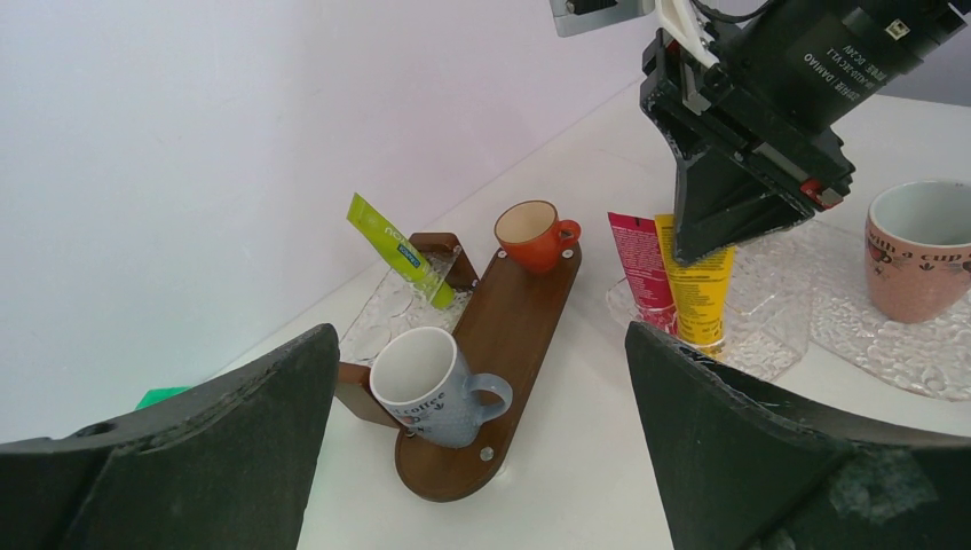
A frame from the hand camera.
Quick one: lateral offset from the jaws to the pinkish mug, in metres? Reply in plain English. For the pinkish mug: 0.271 m to the right.
What's nearer the fingertips, the brown wooden tray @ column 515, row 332 or the yellow toothpaste tube @ column 699, row 287? Reply in plain English. The yellow toothpaste tube is nearest.
The green-yellow tube @ column 395, row 246 sideways from the fingers: how far, in metres? Reply in plain English. About 0.088 m to the left.
Given the gripper's current pointing direction, how far ahead of the fingertips is the green-yellow tube @ column 395, row 246, in metres? Reply in plain English. 0.248 m more.
How far forward of the tool tip is the pinkish mug, along the tool axis, in metres? Reply in plain English. 0.127 m in the pointing direction.
The orange cup: how far in front of the fingers, along the direction the hand points, in metres? Reply in plain English. About 0.262 m.
By how much, and which way, is the orange cup off to the side of the gripper, in metres? Reply in plain English. About 0.047 m to the right, I think.
